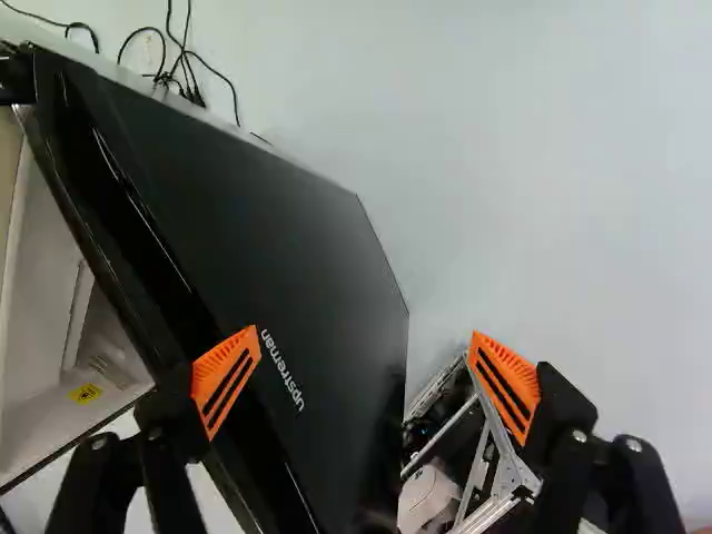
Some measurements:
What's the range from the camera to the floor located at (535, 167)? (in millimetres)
790mm

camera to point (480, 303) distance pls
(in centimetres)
90.1cm

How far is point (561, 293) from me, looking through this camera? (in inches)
33.4in

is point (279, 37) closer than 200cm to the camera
yes

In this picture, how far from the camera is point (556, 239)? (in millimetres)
820mm

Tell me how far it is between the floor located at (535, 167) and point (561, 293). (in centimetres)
40.2cm

